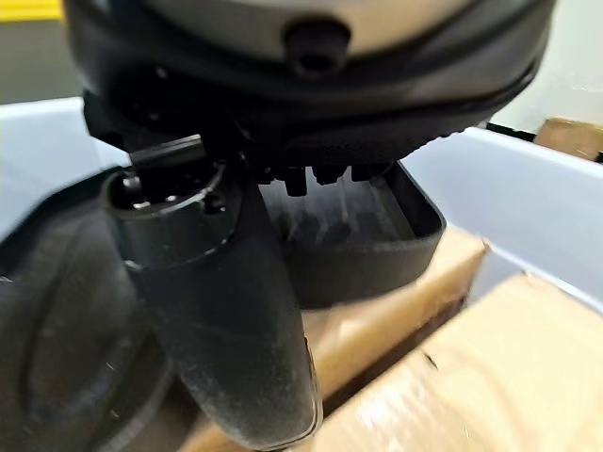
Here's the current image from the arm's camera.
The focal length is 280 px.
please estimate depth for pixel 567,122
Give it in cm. about 112.6 cm
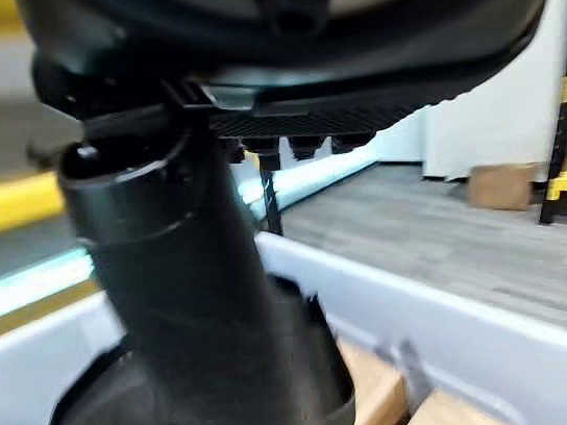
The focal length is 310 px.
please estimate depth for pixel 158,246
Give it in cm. about 6.3 cm
